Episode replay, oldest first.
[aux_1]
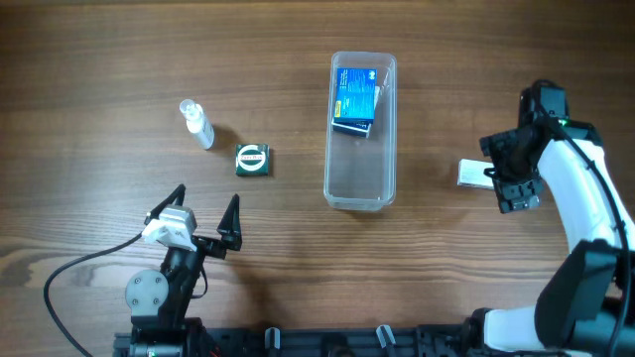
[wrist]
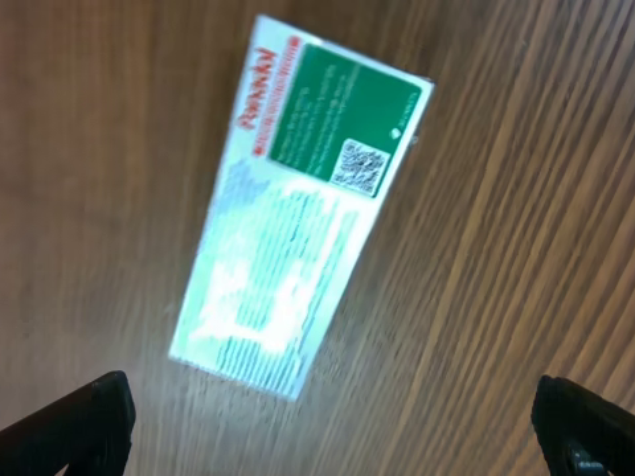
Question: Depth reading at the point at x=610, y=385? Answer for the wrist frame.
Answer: ~164 mm

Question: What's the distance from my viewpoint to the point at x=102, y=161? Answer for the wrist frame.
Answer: ~167 mm

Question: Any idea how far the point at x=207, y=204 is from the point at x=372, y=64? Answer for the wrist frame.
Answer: ~79 mm

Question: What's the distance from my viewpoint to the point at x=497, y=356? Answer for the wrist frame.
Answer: ~168 mm

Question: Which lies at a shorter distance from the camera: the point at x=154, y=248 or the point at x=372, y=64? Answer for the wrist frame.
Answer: the point at x=372, y=64

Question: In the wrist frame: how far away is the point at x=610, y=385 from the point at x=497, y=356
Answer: ~47 mm

